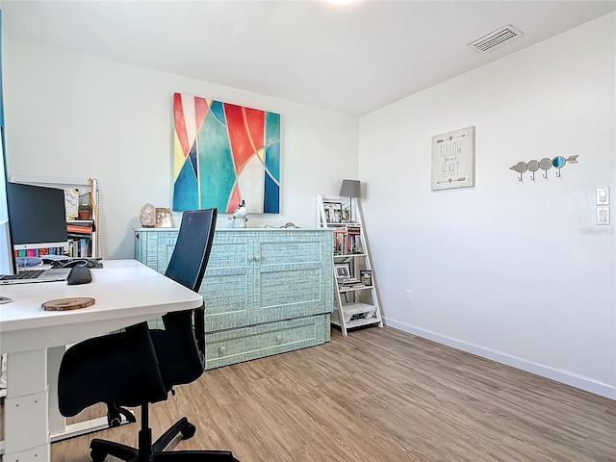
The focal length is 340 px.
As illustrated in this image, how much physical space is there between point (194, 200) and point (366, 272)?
1922 mm

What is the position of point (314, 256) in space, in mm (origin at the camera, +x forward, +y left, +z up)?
(3105, -56, -230)

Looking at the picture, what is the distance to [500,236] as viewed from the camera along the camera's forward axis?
9.00 ft

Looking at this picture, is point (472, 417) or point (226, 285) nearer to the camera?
point (472, 417)

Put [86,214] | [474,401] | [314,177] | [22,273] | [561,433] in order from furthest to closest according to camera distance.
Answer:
[314,177], [86,214], [474,401], [561,433], [22,273]

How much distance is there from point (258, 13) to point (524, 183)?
7.28 feet

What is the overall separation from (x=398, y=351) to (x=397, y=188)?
1.64 metres

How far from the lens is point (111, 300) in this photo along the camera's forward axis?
40.3 inches

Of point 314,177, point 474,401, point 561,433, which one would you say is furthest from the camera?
point 314,177

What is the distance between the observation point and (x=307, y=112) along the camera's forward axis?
3.72 m

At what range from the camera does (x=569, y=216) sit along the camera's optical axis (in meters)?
2.36

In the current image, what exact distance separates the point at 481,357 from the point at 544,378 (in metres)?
0.46

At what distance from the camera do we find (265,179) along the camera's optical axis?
338 cm

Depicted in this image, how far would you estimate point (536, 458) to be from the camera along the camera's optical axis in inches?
62.2

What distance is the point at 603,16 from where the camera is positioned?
2.18 meters

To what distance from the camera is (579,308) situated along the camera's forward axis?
2.31 metres

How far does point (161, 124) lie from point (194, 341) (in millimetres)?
2216

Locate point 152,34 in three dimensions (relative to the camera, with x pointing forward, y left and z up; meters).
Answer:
(2.34, 1.06, 1.34)

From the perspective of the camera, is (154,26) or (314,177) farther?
(314,177)

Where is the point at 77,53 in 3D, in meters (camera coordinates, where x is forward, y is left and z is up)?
(2.60, 1.74, 1.34)

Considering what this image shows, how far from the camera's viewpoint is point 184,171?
2973mm

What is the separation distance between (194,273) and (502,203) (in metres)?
2.43

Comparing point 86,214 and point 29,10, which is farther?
point 86,214
